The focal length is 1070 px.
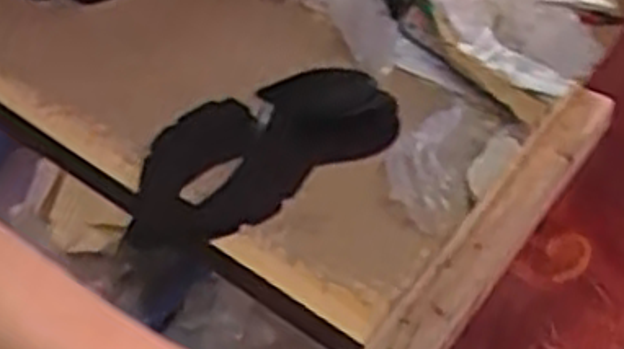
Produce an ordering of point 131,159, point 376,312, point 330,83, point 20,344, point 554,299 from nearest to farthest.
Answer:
point 20,344 → point 554,299 → point 376,312 → point 131,159 → point 330,83

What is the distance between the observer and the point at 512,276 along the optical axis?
0.652 m

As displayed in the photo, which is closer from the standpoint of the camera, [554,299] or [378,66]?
[554,299]

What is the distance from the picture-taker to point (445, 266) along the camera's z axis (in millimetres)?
621

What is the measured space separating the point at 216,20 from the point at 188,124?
0.183 metres

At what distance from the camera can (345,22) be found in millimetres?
1080

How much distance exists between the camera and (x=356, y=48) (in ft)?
3.420

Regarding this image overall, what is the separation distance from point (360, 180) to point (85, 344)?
52.0 cm

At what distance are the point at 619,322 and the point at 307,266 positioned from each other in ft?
0.967

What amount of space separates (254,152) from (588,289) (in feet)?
1.250

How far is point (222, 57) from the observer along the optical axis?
1057mm

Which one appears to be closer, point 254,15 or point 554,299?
point 554,299

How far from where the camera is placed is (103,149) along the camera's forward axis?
3.000 ft

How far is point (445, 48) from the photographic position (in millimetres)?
1033

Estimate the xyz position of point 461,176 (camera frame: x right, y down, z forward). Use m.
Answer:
(0.127, 0.002, 0.903)

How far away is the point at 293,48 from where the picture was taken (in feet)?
3.470

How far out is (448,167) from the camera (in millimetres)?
906

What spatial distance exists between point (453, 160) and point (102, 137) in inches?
11.99

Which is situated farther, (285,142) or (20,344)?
(285,142)

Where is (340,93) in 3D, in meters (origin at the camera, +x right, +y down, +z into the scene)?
(0.027, -0.077, 1.017)

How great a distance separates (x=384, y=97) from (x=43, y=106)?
1.016 ft

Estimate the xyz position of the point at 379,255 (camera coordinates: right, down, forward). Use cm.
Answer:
(5.5, 6.5, 86.2)

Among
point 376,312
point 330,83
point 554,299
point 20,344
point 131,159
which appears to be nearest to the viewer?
point 20,344
